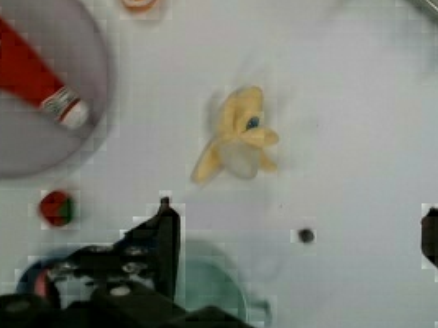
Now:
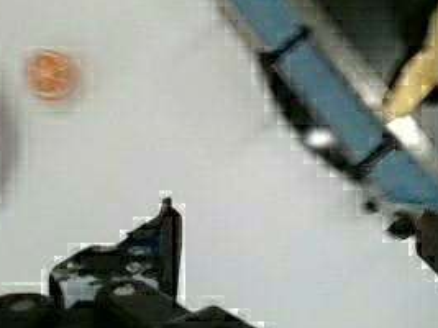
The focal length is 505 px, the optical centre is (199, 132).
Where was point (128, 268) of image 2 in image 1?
on the gripper
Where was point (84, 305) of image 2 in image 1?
on the gripper
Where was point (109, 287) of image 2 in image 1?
on the gripper
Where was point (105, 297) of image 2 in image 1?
on the gripper
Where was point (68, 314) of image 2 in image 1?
on the gripper
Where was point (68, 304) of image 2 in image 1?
on the gripper
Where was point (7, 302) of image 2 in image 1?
on the gripper
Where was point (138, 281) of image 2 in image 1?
on the gripper
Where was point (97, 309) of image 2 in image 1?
on the gripper
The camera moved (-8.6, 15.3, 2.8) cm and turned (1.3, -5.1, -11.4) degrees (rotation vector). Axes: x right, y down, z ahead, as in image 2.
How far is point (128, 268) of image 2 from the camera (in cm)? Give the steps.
Same point in image 1: it moves with the camera, so can't triangulate
Estimated depth ≈ 11.2 cm
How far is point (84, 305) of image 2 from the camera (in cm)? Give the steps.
Same point in image 1: it moves with the camera, so can't triangulate
Estimated depth ≈ 10.2 cm
